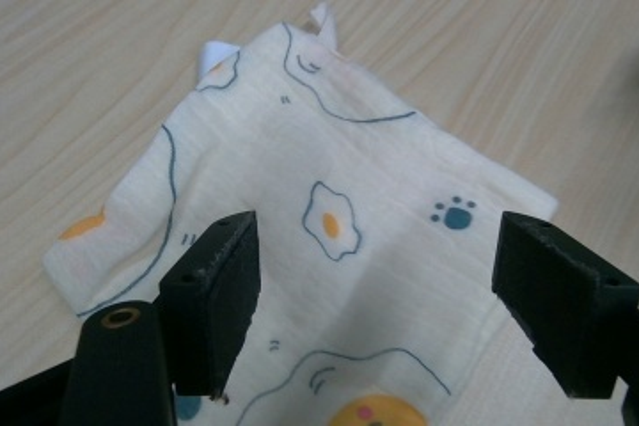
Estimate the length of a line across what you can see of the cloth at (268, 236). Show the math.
Actual span ≈ 15.3 cm
Opposite edges: (149, 148), (466, 383)
Apparent span = √((466 − 149)² + (383 − 148)²) = 395 px
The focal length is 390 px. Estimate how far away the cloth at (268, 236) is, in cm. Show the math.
Distance from the camera = focal length × actual span / apparent span = 390 × 15.3 / 395 = 15.1 cm
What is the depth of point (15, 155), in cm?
16.5
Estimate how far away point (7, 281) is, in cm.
14.4
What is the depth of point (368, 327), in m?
0.141
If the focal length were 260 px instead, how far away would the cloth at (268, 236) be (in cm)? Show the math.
Distance from the camera = focal length × actual span / apparent span = 260 × 15.3 / 395 = 10.1 cm
